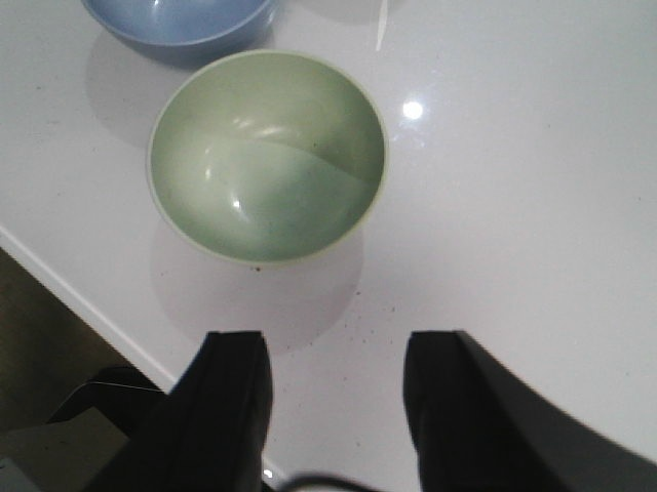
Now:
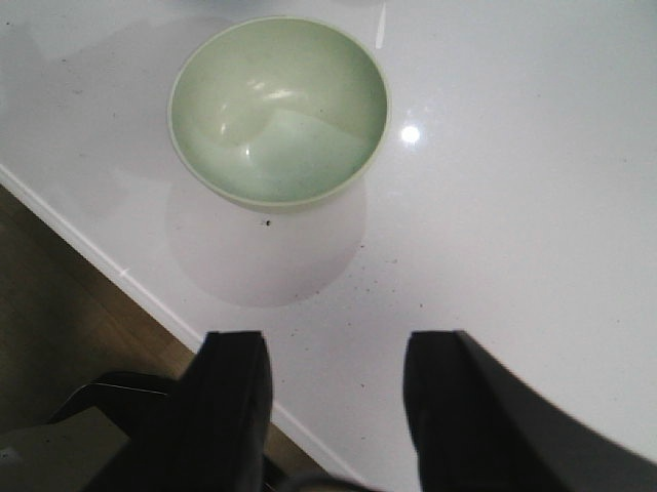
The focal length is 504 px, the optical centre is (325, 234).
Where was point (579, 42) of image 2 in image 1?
[591, 62]
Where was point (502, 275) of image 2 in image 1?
[506, 323]
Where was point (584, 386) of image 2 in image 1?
hidden
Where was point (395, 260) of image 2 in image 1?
[393, 308]
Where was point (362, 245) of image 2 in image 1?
[358, 291]
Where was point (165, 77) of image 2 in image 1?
[148, 105]
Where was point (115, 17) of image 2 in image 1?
[93, 38]
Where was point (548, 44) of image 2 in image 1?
[558, 65]
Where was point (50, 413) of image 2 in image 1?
[50, 410]
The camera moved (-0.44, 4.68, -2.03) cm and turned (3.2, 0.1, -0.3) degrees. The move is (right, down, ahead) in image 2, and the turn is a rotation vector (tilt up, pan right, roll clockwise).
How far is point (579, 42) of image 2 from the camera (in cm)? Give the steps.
Same point in image 1: (591, 62)
Lens distortion: small
Corrected for the turn = (591, 62) rotated by (-3.2, -0.1, 0.3) degrees = (586, 94)
Shift in y = 94 − 42 = 52 px
Pixels from centre = 94 − 234 = -140 px
Depth = (focal length × move down − pixels from centre × move ahead) / shift = (504 × 4.68 − (-140) × (-2.03)) / 52 = (2358.72 − 284.2) / 52 = 2074.52 / 52 = 39.9 cm
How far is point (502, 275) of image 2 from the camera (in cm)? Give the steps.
Same point in image 1: (506, 323)
Lens distortion: small
Corrected for the turn = (506, 323) rotated by (-3.2, -0.1, 0.3) degrees = (507, 353)
Shift in y = 353 − 275 = 78 px
Pixels from centre = 353 − 234 = 119 px
Depth = (focal length × move down − pixels from centre × move ahead) / shift = (504 × 4.68 − 119 × (-2.03)) / 78 = (2358.72 − (-241.57)) / 78 = 2600.29 / 78 = 33.3 cm
